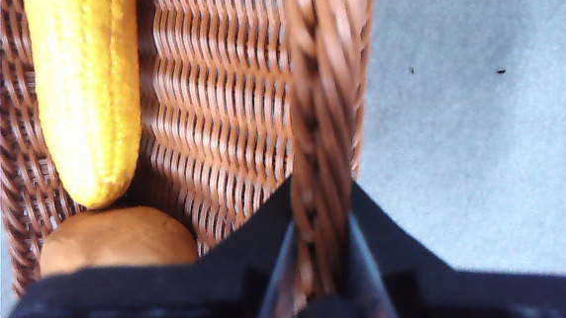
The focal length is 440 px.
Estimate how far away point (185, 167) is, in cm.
20.5
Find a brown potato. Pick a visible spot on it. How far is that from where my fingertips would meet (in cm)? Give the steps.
Where the fingertips would meet: at (324, 182), depth ≈ 13.4 cm
Brown potato: at (114, 240), depth ≈ 19.3 cm
Forward = object depth - fingertip depth = 19.3 - 13.4 = 5.9 cm
Right of the fingertips ≈ -9.0 cm
Down from the fingertips ≈ 3.6 cm
Straight-line distance = √(forward² + right² + down²) = √(5.9² + (-9.0)² + 3.6²) = 11.3 cm
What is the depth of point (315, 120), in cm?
9.8
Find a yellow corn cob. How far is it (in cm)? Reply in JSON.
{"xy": [85, 47], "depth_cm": 18.6}
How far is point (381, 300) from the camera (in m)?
0.066
